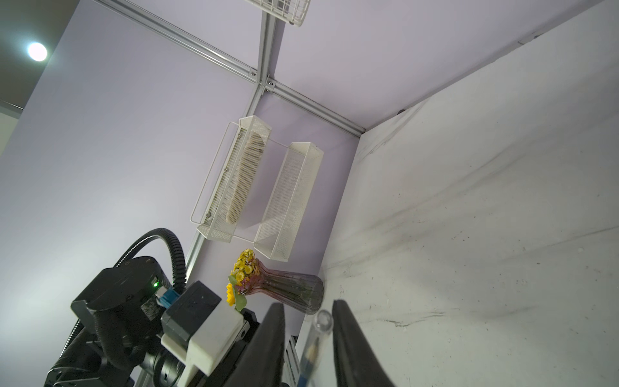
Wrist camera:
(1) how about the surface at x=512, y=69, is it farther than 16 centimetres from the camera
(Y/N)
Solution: Y
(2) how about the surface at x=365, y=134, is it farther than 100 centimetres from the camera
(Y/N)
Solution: N
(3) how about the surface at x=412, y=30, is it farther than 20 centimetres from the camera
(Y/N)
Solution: Y
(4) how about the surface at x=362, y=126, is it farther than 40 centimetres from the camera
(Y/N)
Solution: Y
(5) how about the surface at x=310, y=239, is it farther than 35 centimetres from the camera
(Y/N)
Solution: Y
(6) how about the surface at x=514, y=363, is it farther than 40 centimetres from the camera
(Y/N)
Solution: N
